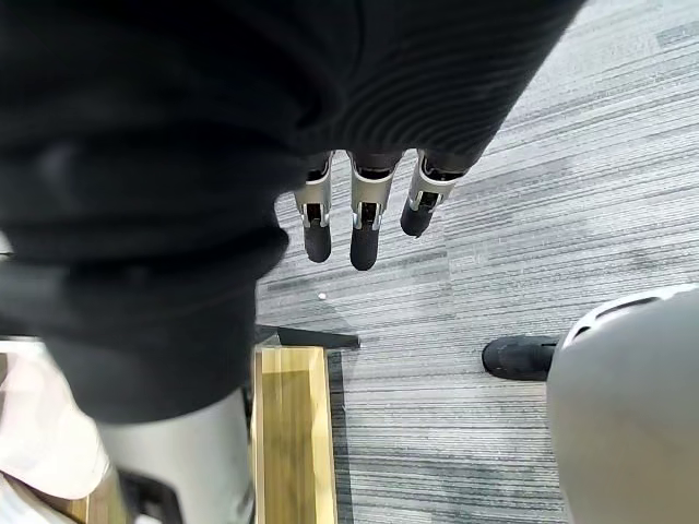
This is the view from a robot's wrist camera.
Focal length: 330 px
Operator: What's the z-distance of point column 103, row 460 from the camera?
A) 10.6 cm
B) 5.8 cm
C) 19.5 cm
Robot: C
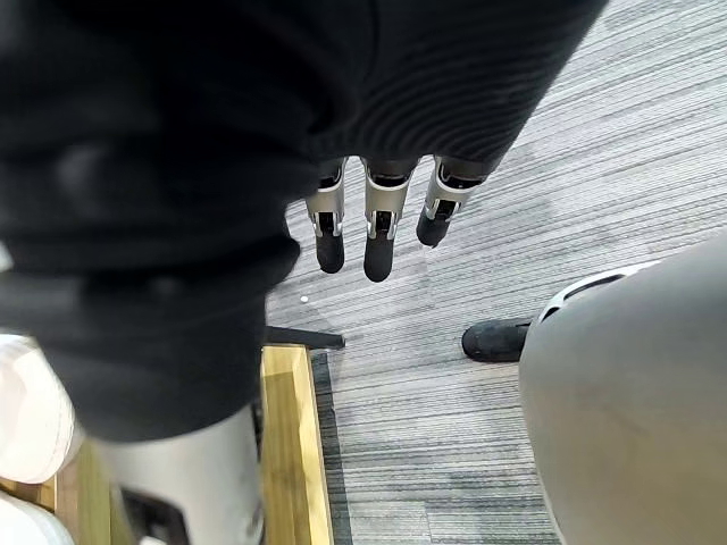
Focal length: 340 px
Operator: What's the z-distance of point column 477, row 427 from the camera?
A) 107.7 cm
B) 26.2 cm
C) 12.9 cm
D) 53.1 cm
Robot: D
